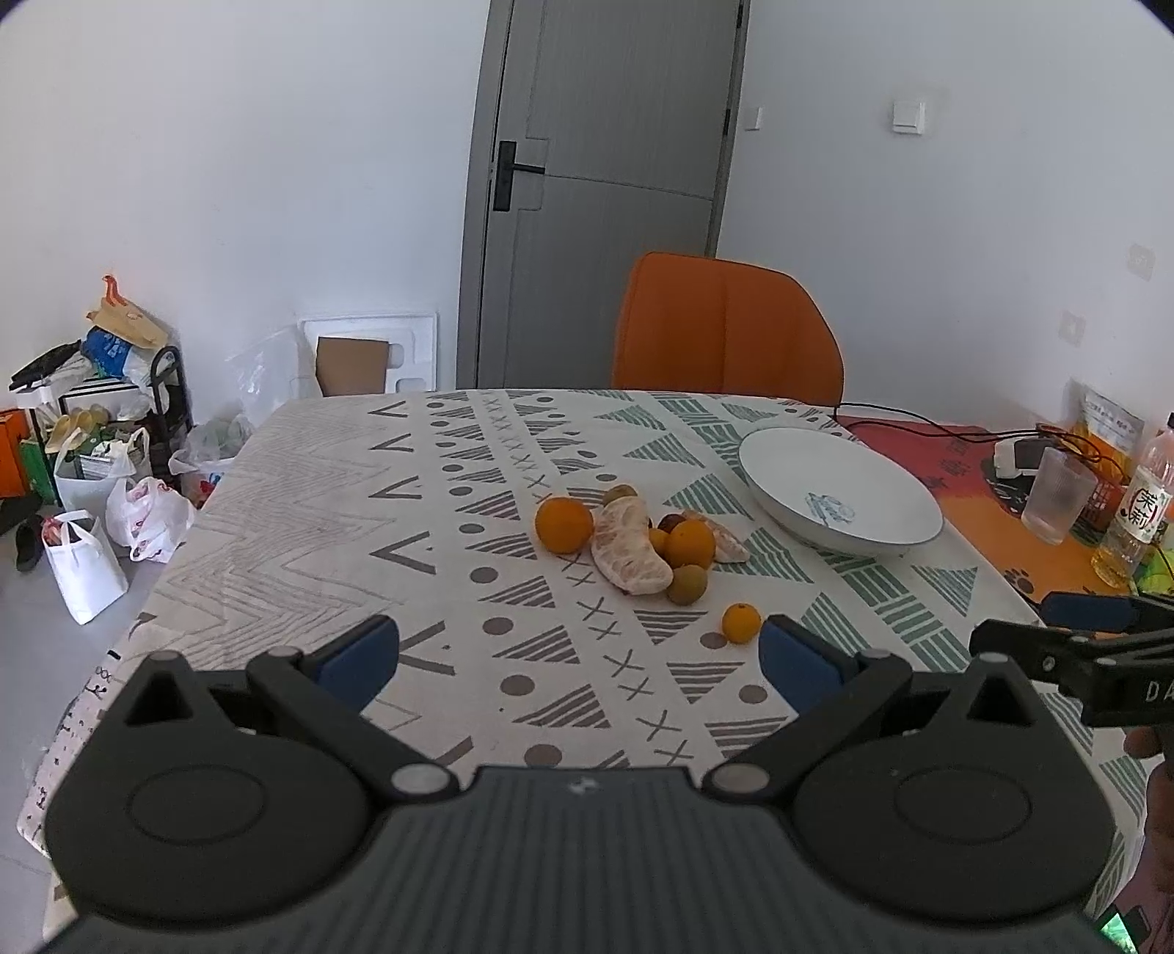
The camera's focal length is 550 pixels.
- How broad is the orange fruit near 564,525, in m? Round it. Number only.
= 0.04
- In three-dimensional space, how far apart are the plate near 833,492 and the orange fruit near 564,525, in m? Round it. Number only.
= 0.29
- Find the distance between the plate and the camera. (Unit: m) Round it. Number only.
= 0.50
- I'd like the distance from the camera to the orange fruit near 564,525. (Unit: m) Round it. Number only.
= 0.37
